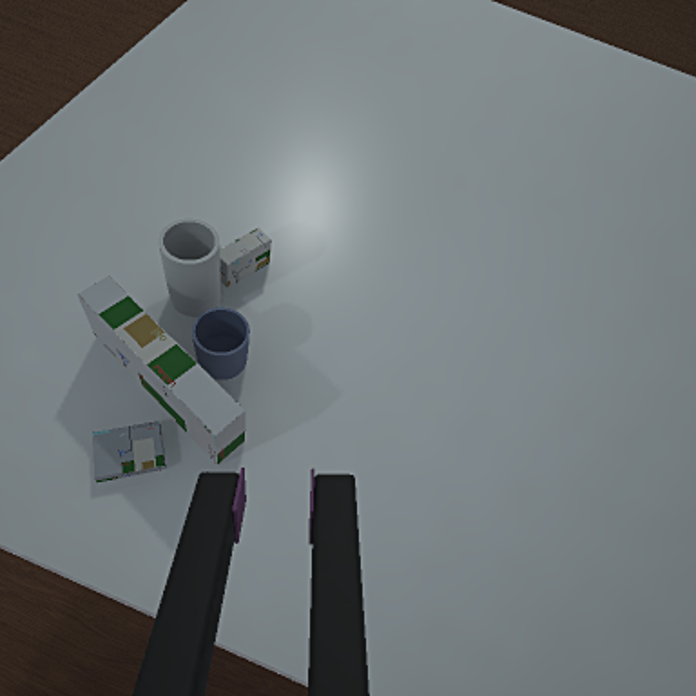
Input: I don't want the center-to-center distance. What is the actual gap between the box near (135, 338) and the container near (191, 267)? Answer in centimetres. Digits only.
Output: 4
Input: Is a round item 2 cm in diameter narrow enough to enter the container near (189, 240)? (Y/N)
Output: Y
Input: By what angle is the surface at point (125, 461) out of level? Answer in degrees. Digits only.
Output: 1
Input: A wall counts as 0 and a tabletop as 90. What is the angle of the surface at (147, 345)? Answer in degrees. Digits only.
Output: 90
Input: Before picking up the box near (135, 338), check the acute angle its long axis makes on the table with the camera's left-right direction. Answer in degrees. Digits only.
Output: 42
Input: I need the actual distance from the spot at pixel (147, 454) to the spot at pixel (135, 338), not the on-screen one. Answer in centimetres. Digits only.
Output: 9
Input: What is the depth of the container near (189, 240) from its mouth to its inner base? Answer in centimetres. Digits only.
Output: 8
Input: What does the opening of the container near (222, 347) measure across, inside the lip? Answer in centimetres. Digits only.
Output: 4
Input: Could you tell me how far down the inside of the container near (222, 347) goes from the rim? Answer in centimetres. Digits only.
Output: 4
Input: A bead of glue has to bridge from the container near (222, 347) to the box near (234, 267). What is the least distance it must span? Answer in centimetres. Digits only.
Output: 6
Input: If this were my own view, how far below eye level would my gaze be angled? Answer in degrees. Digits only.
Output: 58
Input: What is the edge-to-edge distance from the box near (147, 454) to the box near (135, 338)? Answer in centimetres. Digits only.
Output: 1
